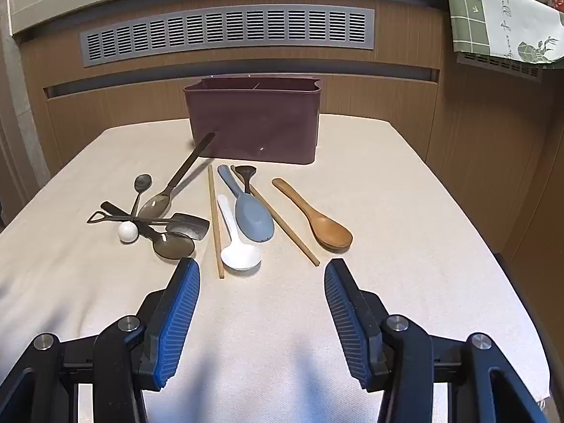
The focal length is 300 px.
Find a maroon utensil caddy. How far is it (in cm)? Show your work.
Position in the image: (263, 118)
Opposite edges: (189, 116), (318, 121)
Apparent size = sqrt((318 - 189)^2 + (121 - 116)^2) = 129 px
True size: about 17.6 cm
Depth = focal length * true size / apparent size = 300 * 17.6 / 129 = 40.9 cm
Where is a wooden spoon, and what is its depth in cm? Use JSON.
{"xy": [331, 236], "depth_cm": 27.2}
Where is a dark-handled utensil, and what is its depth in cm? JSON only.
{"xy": [157, 205], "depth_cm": 32.3}
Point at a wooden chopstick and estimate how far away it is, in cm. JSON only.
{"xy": [280, 220], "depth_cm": 30.1}
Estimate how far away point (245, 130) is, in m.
0.40
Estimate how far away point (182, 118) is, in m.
0.59
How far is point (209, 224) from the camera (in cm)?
30.6
